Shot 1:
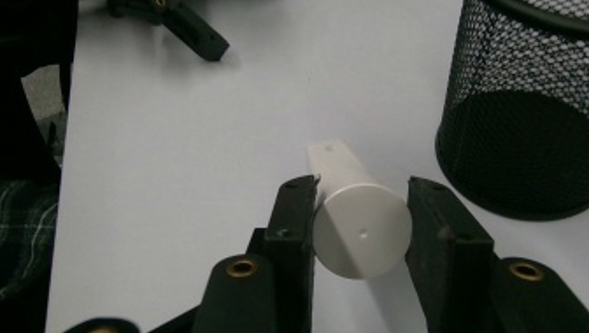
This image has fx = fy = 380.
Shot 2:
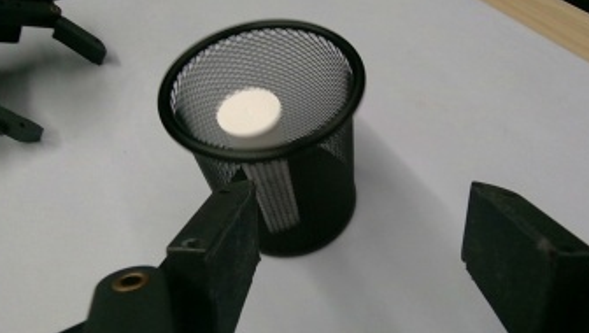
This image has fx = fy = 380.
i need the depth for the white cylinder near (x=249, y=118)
~0.173 metres
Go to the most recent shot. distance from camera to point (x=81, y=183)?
~0.276 metres
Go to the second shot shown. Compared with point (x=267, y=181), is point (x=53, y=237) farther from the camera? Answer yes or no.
yes
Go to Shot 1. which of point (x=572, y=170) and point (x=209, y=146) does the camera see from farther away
point (x=209, y=146)
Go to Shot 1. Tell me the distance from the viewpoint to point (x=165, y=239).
~0.195 metres
